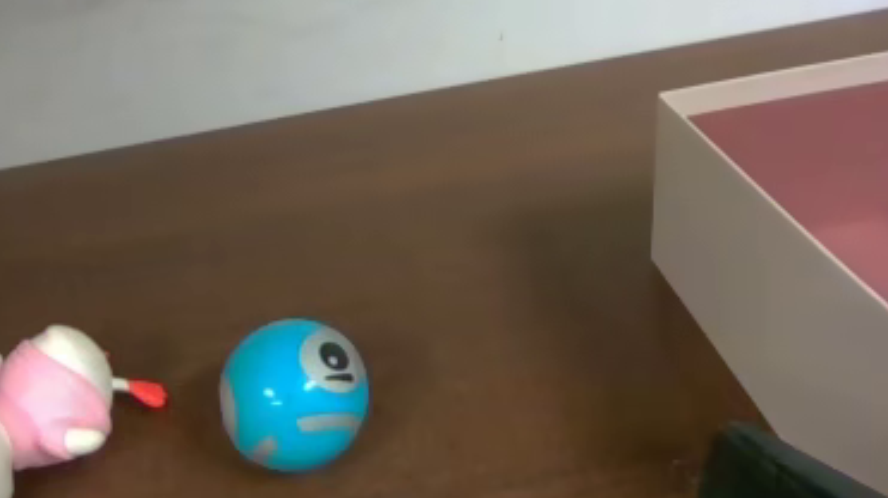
Would the part of the container at x=814, y=336 be in the half of this photo touching the neighbouring image if the neighbour went on the left? no
To find the blue ball in a copy of this photo flipped top-to-bottom, should you look on the right or left? left
Which half of the photo could be discarded by mistake without losing the blue ball, right or left? right
